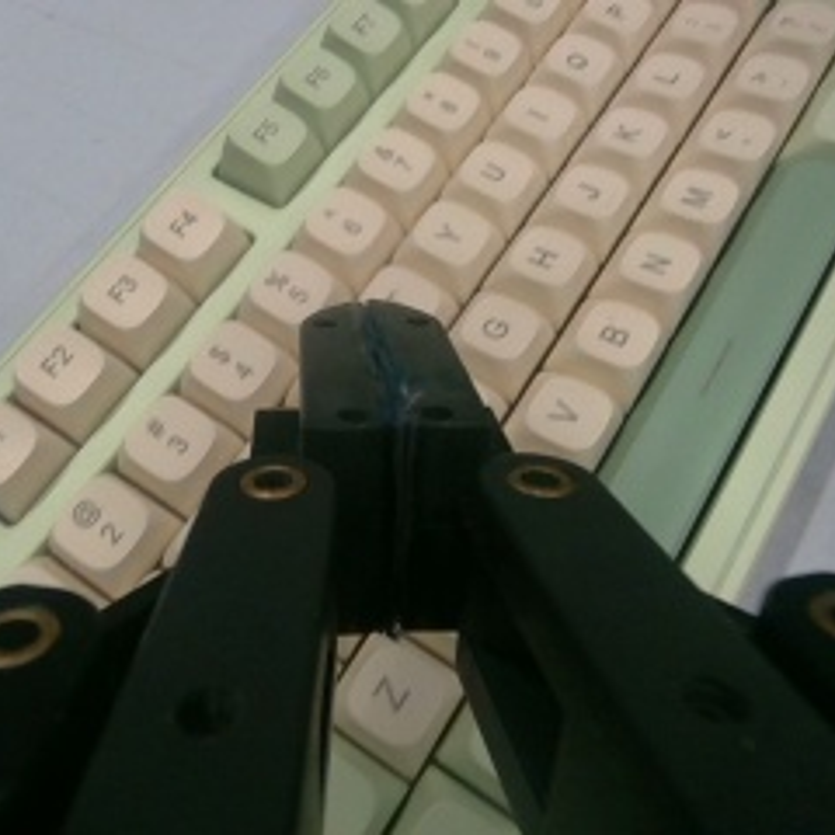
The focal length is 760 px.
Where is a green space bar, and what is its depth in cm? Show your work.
Location: (701, 398)
Edges: (689, 320), (775, 367)
Size in the image = sqrt((775 - 689)^2 + (367 - 320)^2) = 98 px
Physical size: about 1.7 cm
Distance = focal length * physical size / size in the image = 760 * 1.7 / 98 = 13.2 cm
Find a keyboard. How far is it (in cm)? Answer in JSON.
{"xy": [624, 179], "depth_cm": 15.4}
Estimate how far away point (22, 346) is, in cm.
15.5
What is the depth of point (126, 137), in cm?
22.4
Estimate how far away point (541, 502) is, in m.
0.075
